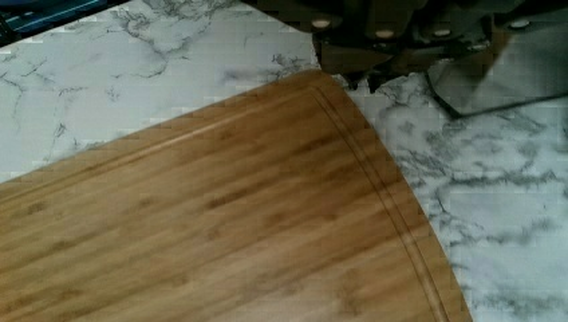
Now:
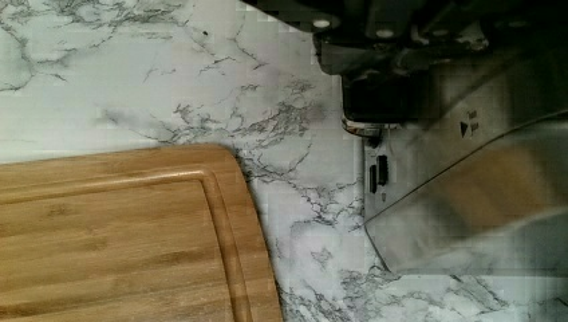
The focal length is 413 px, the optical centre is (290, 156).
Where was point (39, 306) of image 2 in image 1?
[237, 193]
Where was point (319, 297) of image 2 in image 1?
[413, 152]
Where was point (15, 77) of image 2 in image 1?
[155, 65]
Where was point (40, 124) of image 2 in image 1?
[185, 91]
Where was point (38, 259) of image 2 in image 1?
[225, 166]
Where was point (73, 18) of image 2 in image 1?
[178, 17]
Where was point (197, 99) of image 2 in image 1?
[285, 48]
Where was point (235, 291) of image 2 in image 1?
[358, 156]
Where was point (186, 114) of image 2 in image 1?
[281, 60]
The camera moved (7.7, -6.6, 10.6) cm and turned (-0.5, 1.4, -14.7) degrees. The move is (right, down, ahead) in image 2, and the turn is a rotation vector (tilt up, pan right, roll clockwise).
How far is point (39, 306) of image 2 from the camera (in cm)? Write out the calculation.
In image 1: (237, 193)
Lens distortion: small
Without the rotation = (237, 193) rotated by (0.5, -1.4, 14.7) degrees = (220, 174)
Shift in x = 220 - 39 = 181 px
Pixels from centre = 220 - 290 = -70 px
Depth = (focal length * move right - pixels from centre * move ahead) / shift = (413 * 7.7 - (-70) * 10.6) / 181 = (3180.1 - (-742)) / 181 = 3922.1 / 181 = 21.7 cm
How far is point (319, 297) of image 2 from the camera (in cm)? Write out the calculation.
In image 1: (413, 152)
Lens distortion: small
Without the rotation = (413, 152) rotated by (0.5, -1.4, 14.7) degrees = (400, 178)
Shift in y = 178 - 297 = -119 px
Pixels from centre = 178 - 156 = 22 px
Depth = (focal length * move down - pixels from centre * move ahead) / shift = (413 * (-6.6) - 22 * 10.6) / (-119) = (-2725.8 - 233.2) / (-119) = -2959 / (-119) = 24.9 cm
